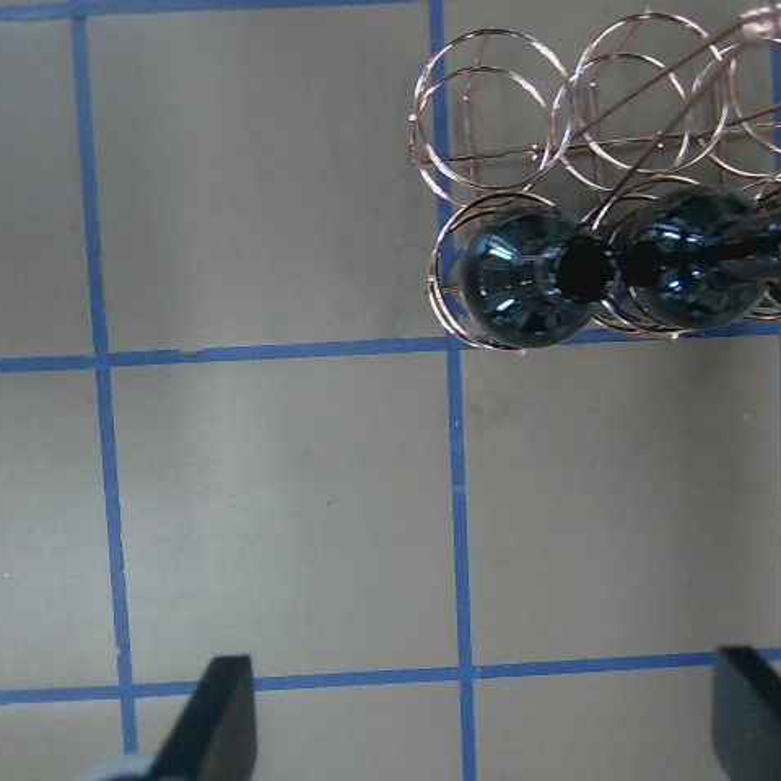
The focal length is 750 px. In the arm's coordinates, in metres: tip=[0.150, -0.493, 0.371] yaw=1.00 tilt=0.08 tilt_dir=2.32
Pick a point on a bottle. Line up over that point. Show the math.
Bottle: at (532, 272)
Spot straight below the gripper: (431, 461)
Error right in the picture: about 0.034 m
Error up in the picture: about 0.100 m
Picture right, in the arm's axes = (cos(yaw), sin(yaw)) = (cos(1.00), sin(1.00)) = (0.540, 0.841)
Picture up, in the arm's axes = (-sin(yaw), cos(yaw)) = (-0.841, 0.540)
Move = error right * picture right + error up * picture up = 0.034 * (0.540, 0.841) + 0.100 * (-0.841, 0.540) = (-0.066, 0.083) m
New position = tip + move = (0.150, -0.493) + (-0.066, 0.083) = (0.084, -0.410) m
Length of the move = sqrt((-0.066)^2 + 0.083^2) = 0.106 m
Lined up already (within 0.02 m)? 0.106 >= 0.02, so no
